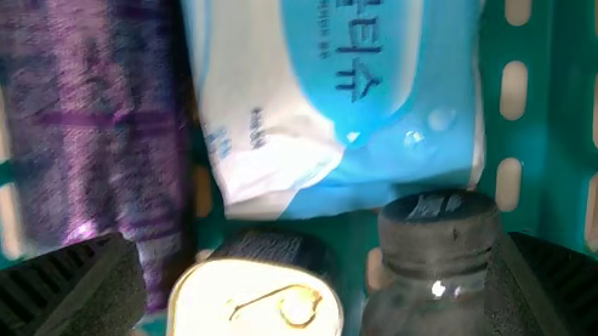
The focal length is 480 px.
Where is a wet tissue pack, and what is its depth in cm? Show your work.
Pixel: (332, 29)
Edges: (193, 69), (477, 69)
Apparent span = 477 - 193 = 284 px
Physical span ~ 9.2 cm
Depth = focal length * physical span / apparent span = 480 * 9.2 / 284 = 15.5 cm
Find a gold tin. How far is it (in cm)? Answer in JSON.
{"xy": [255, 326], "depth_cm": 16.4}
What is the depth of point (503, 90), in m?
0.189
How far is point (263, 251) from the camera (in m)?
0.165
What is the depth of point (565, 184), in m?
0.192
